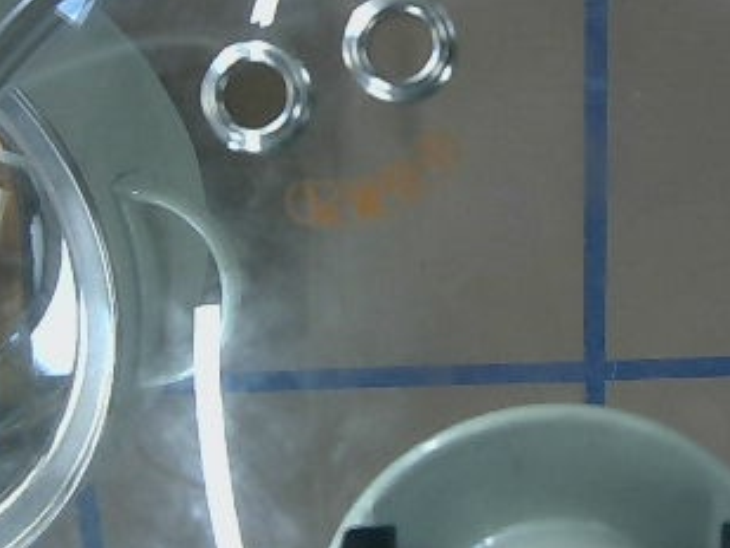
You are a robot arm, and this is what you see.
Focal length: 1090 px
[INFO] the point at (641, 298)/the point at (194, 409) closer to camera: The point at (194, 409).
[INFO] the point at (568, 527)/the point at (610, 317) closer to camera: The point at (568, 527).
[INFO] the point at (343, 74)/the point at (693, 173) closer to camera: The point at (343, 74).
[INFO] the point at (194, 409) distance from the point at (610, 317): 0.278 m.
[INFO] the point at (476, 454) camera depth: 0.155 m.
[INFO] distance between the point at (693, 173) and the point at (641, 298): 0.065 m.
